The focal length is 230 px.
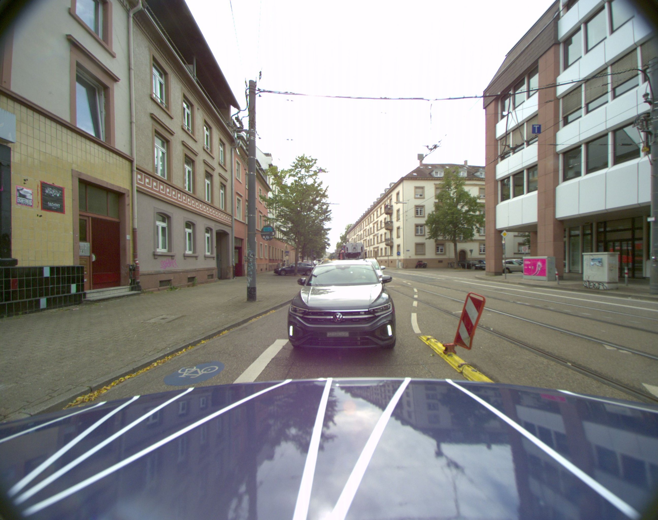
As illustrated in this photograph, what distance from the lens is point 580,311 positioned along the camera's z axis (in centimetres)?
705

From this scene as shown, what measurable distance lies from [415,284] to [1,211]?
16.2 meters

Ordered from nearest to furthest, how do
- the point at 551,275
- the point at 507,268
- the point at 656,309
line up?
the point at 656,309, the point at 551,275, the point at 507,268

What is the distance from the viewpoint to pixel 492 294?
417 inches

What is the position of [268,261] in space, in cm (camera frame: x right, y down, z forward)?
(-839, -20, 3133)

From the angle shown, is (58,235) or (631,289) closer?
(58,235)

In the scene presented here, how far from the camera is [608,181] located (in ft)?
38.3

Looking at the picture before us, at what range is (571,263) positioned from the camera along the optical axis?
59.1 feet

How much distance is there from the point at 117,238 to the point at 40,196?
2.56m

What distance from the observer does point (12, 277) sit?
5231 mm

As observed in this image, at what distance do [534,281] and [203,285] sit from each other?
20.8 metres

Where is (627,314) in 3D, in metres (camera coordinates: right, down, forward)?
(8.68, 1.50, 6.74)

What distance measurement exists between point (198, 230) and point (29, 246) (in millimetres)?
8027

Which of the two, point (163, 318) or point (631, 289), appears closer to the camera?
point (163, 318)

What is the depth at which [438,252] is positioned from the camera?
3918 cm

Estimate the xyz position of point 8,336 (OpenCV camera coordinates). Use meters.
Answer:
(-6.33, 1.45, 4.55)

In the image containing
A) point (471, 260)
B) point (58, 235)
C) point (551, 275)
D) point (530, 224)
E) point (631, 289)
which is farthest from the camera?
point (471, 260)

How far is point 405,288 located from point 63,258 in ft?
43.7

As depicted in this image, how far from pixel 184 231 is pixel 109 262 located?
15.1 feet

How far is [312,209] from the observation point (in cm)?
2378

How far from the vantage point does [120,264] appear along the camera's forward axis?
8.34 metres

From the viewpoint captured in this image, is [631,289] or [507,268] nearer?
[631,289]

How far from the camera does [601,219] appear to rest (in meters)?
13.7
